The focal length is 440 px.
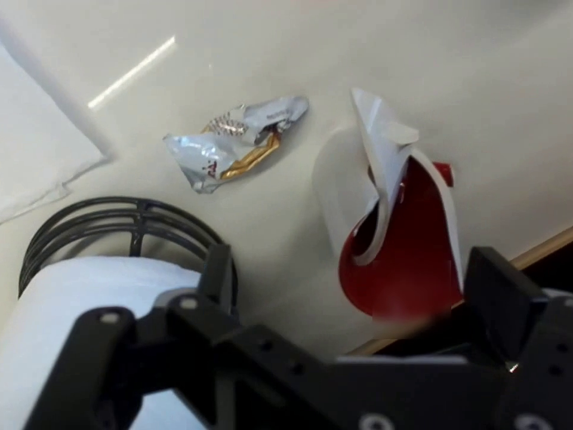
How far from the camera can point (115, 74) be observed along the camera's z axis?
26.8 centimetres

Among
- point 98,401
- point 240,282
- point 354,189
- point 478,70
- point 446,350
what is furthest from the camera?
point 446,350

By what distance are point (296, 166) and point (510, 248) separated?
0.690 feet

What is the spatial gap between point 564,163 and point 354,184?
0.20m

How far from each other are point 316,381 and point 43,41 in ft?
0.86

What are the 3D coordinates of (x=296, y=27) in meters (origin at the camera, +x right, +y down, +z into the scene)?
(0.006, -0.115, 0.270)

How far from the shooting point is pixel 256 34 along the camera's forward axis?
269mm

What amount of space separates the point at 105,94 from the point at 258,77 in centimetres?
9.8

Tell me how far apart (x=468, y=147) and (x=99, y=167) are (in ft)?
0.88

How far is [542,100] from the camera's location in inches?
12.69

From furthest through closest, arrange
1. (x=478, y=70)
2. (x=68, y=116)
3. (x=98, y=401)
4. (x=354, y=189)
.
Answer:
1. (x=478, y=70)
2. (x=68, y=116)
3. (x=354, y=189)
4. (x=98, y=401)

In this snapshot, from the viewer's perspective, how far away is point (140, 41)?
0.26 meters

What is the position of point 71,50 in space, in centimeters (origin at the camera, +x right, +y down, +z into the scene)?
(-12.9, -9.8, 25.6)

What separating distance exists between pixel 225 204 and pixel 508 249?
0.25 m

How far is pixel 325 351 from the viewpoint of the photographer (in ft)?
1.40

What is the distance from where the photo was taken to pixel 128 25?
0.26m

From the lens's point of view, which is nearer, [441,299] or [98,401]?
[98,401]

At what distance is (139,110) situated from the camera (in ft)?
0.92

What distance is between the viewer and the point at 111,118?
281 millimetres

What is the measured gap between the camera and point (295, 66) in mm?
283

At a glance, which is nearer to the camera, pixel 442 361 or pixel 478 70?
pixel 442 361

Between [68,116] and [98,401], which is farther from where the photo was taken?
[68,116]

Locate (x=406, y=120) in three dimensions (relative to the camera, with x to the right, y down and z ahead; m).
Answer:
(0.085, -0.067, 0.314)
